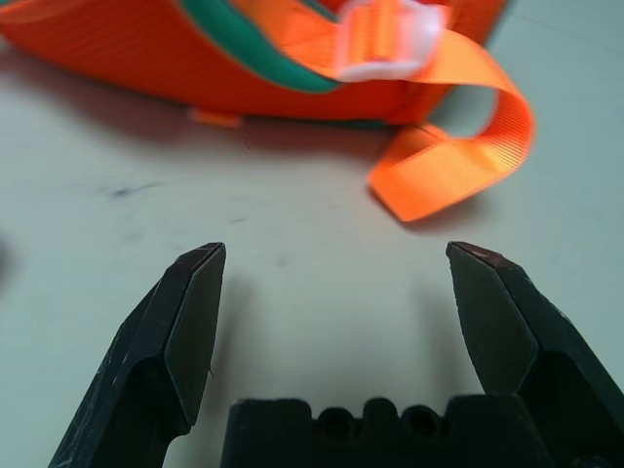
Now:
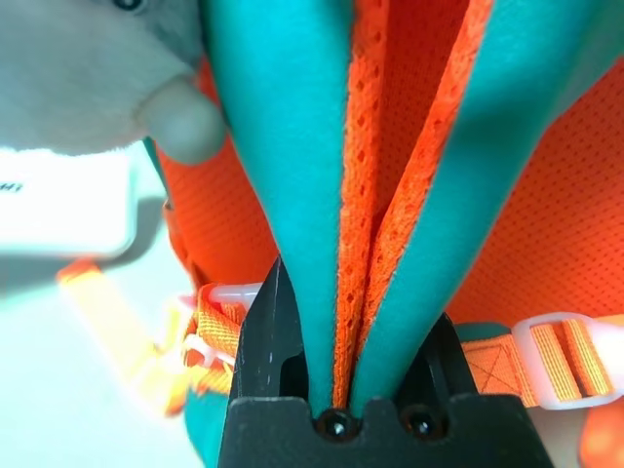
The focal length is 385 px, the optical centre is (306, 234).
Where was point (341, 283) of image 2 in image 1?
out of view
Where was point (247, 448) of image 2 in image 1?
on the gripper
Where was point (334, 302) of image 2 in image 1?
out of view
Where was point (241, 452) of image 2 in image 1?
on the gripper
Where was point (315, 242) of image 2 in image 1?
out of view
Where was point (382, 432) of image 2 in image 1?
on the gripper
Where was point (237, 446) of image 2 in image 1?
on the gripper
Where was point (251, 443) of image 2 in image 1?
on the gripper
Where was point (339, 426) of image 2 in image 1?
on the gripper
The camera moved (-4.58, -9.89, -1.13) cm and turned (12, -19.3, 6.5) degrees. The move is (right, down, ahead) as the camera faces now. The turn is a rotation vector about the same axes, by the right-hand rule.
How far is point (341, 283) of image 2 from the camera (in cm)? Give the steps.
In image 1: out of view, so can't triangulate
Depth by eye ~ 7.0 cm
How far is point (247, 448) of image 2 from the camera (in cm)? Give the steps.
In image 1: it moves with the camera, so can't triangulate
Depth by eye ~ 5.7 cm
